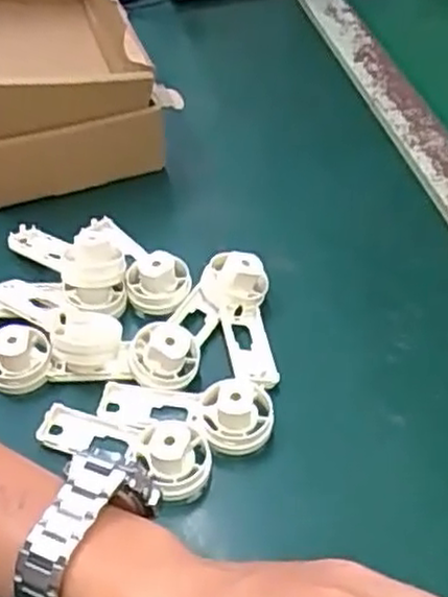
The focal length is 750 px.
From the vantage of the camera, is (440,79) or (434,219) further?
(440,79)

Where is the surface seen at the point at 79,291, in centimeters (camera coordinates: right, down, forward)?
(-8.7, -0.4, 44.8)

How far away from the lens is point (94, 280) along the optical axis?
44.4 centimetres

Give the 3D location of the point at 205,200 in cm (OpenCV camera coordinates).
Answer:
(-1.4, -6.6, 51.7)

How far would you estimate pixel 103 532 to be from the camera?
1.008 ft

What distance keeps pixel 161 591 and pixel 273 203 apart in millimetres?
297

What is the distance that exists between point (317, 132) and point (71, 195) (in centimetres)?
20.2

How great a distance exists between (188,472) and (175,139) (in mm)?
301

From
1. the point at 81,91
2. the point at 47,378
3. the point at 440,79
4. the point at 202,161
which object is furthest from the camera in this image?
the point at 440,79

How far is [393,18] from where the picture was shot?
0.888 m

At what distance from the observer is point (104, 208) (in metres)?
0.507

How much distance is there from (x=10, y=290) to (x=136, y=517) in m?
0.182

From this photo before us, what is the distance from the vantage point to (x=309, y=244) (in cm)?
49.1

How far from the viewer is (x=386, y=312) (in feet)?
1.491

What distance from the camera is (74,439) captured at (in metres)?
0.397

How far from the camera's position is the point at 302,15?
2.374 ft

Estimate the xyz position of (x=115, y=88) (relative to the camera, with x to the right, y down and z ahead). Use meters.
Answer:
(-0.072, -0.137, 0.497)

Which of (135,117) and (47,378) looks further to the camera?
(135,117)

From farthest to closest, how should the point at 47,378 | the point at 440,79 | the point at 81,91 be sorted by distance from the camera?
the point at 440,79, the point at 81,91, the point at 47,378

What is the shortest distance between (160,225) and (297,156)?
135 mm

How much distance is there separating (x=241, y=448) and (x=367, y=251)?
168 millimetres

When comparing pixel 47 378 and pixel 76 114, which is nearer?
pixel 47 378

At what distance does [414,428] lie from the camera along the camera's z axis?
1.341ft
